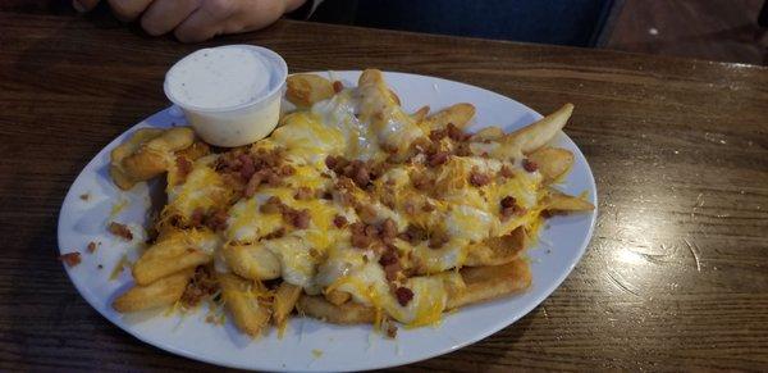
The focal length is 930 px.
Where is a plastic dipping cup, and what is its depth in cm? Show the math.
Location: (229, 92)
Edges: (164, 89), (282, 94)
Size in the image = sqrt((282 - 164)**2 + (94 - 89)**2) = 118 px
Physical size ~ 6.9 cm
Depth = focal length * physical size / size in the image = 930 * 6.9 / 118 = 54.4 cm
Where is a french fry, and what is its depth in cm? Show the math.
Location: (147, 154)
Edges: (110, 174), (190, 128)
Size in the image = sqrt((190 - 110)**2 + (174 - 128)**2) = 92 px
Physical size ~ 5.2 cm
Depth = focal length * physical size / size in the image = 930 * 5.2 / 92 = 52.6 cm
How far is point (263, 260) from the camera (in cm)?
46.9
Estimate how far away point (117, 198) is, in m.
0.524
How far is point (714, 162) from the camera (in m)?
0.618
